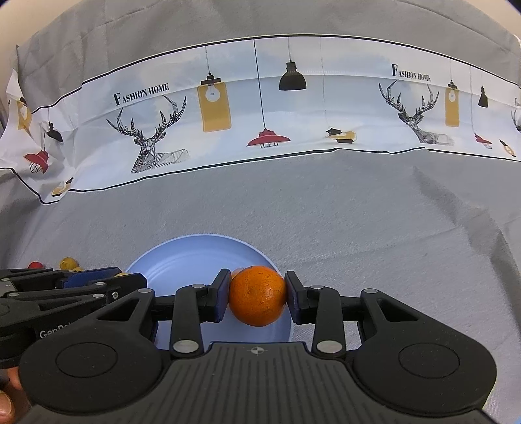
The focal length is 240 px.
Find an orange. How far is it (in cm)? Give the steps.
Location: (258, 295)
Endpoints: (256, 327), (258, 265)
Span in the image = √((258 − 256)² + (327 − 265)²) = 62 px
Physical span ≈ 3.3 cm
Distance = focal length × physical span ÷ span in the image = 240 × 3.3 ÷ 62 = 12.8 cm
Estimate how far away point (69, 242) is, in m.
0.31
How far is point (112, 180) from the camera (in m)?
0.42
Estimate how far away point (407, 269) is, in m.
0.25
